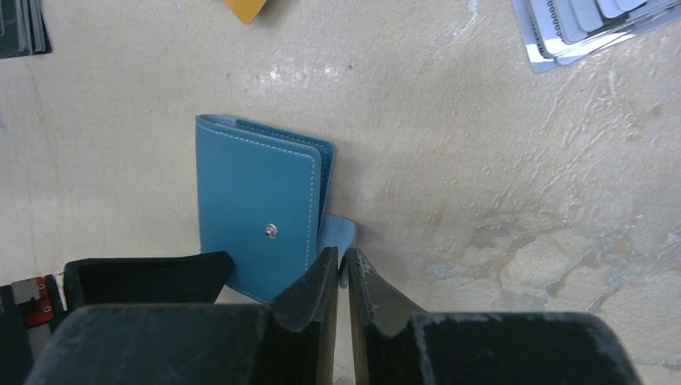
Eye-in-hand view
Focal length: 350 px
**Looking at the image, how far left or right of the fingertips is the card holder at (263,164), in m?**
left 0.038 meters

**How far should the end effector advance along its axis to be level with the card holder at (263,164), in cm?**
approx. 4.3 centimeters

